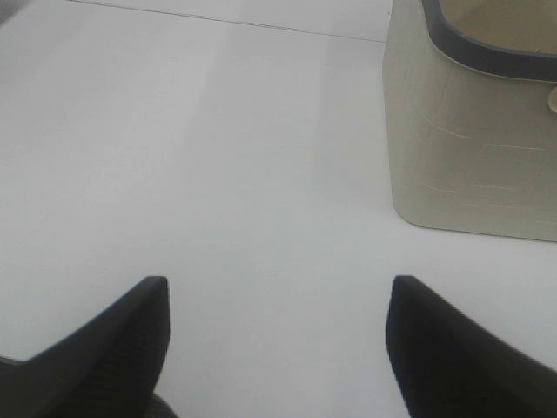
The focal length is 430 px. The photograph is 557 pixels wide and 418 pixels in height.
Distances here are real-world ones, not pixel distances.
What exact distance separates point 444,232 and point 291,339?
0.629ft

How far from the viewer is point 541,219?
0.41m

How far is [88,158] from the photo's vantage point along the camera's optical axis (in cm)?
48.7

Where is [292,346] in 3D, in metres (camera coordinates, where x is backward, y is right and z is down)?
(-0.357, 0.012, 0.124)

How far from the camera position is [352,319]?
0.38 m

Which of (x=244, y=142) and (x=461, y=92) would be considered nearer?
(x=461, y=92)

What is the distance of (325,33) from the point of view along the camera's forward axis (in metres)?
0.69

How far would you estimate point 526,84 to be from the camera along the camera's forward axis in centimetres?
30.2

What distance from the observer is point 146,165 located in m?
0.48

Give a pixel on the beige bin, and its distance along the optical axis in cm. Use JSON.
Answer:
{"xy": [474, 148], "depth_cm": 35.2}

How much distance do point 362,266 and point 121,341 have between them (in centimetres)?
34.4

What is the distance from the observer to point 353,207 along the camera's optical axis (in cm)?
45.7

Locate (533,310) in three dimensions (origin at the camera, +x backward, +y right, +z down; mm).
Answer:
(-387, 224, 102)

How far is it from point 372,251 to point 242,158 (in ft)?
0.59

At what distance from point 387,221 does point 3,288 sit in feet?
1.18

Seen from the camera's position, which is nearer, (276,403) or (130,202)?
(276,403)

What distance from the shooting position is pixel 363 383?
340 millimetres

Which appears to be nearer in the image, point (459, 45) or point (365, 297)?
point (459, 45)
